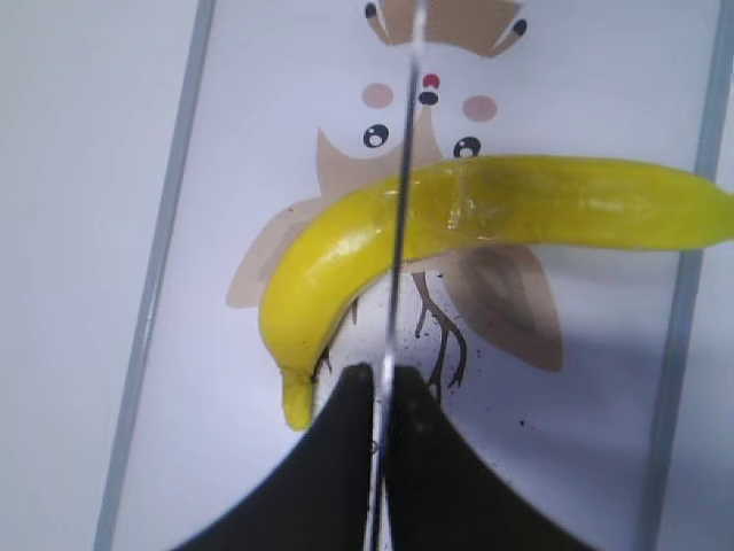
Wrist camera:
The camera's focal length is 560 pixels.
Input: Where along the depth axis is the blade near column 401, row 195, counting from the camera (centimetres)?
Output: About 19.5 cm
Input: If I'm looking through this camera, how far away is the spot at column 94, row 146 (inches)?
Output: About 10.0 in
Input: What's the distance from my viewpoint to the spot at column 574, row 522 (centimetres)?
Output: About 21.5 cm
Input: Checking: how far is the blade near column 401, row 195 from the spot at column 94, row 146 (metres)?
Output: About 0.149 m
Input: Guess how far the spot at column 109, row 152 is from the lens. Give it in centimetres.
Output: About 25.3 cm
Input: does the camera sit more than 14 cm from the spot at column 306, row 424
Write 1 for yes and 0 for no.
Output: 1
